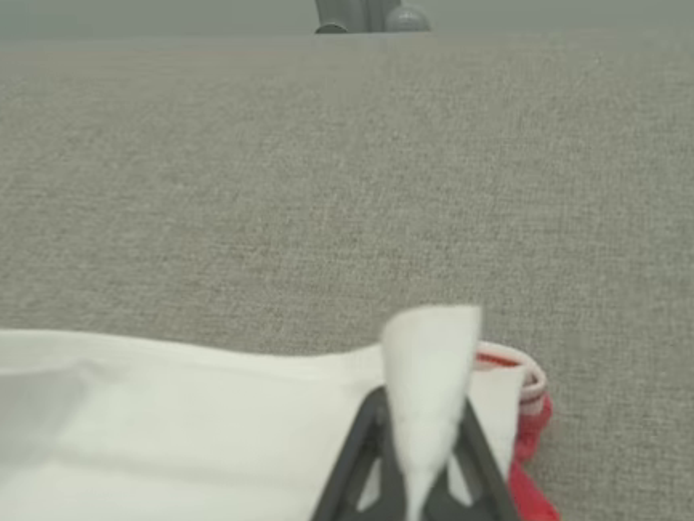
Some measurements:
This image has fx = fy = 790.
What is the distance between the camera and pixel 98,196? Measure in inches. 10.8 inches.
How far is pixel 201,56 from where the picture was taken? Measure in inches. 14.5 inches.
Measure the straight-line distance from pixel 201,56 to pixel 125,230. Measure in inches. 5.5 inches.
